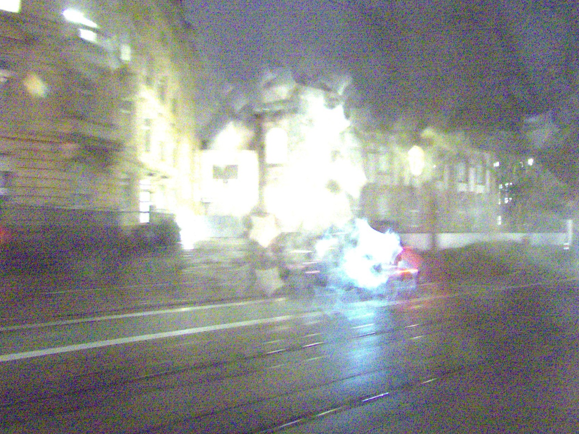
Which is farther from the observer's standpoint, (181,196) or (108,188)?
(181,196)

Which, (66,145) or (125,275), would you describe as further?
(66,145)

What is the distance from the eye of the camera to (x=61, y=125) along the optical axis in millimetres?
15905

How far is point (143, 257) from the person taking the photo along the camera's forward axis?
13.2 metres

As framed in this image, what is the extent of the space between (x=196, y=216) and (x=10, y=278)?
26.1 meters

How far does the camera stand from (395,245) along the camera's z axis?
28.0 feet

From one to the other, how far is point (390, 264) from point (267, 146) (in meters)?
15.5

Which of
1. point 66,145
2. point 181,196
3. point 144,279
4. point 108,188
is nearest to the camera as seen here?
point 144,279

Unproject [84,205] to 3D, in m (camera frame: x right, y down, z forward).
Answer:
(-9.43, -0.50, 17.09)

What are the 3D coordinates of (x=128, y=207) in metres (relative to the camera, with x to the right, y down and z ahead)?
(-7.88, -0.44, 18.13)

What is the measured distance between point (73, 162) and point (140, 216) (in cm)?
608

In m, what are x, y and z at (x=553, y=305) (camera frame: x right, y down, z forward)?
(4.86, 1.56, 6.58)

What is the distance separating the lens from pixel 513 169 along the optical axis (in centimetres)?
3740

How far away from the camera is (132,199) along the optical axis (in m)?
20.8

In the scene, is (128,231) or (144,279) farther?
(128,231)

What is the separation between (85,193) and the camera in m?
17.6

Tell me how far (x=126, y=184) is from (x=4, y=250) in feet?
32.0

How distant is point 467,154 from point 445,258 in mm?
21263

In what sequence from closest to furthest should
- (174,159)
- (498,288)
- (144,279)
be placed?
1. (498,288)
2. (144,279)
3. (174,159)

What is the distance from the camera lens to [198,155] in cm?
3854

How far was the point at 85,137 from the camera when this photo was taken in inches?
624

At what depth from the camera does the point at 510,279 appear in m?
10.0

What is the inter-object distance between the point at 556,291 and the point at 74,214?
17.9 meters
